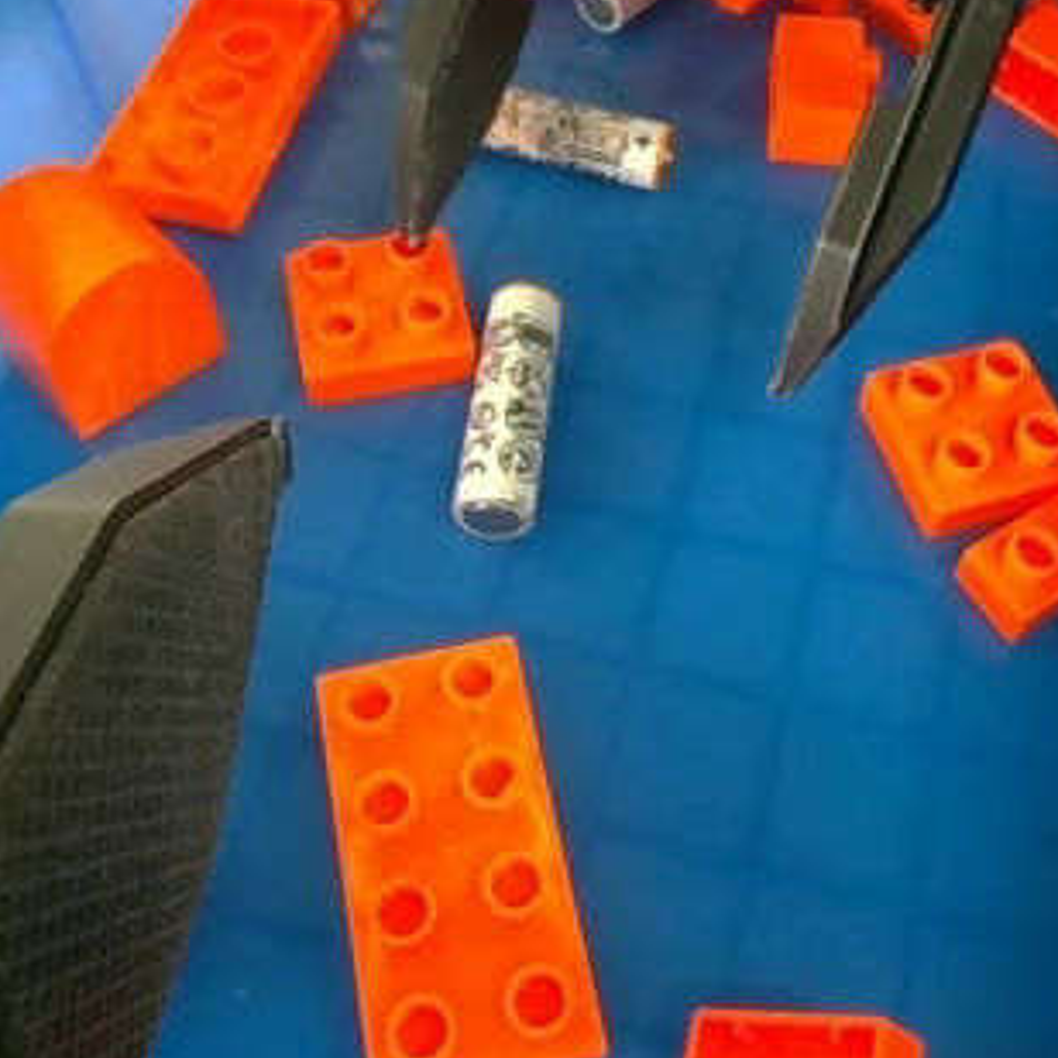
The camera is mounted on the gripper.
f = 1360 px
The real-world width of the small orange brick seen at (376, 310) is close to 3.1 cm.
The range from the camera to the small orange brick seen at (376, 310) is 24.5 cm.
